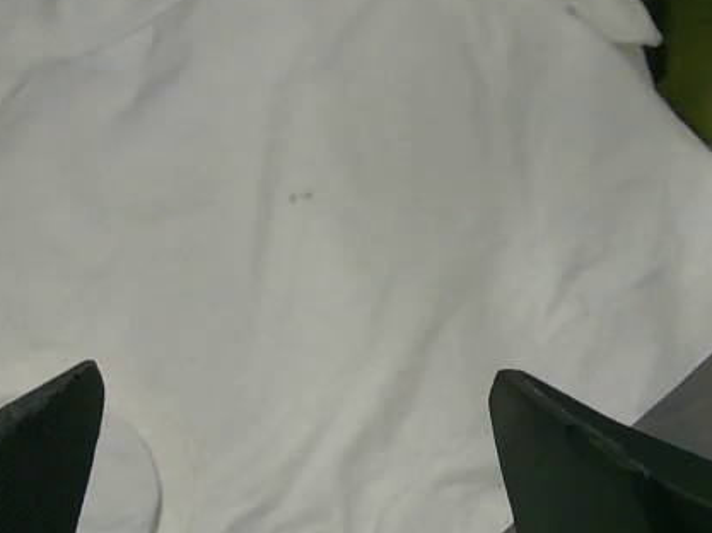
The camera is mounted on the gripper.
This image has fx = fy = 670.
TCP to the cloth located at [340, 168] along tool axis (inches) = 10.0
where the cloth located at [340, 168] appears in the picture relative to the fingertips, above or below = above
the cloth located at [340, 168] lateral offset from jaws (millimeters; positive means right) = 20
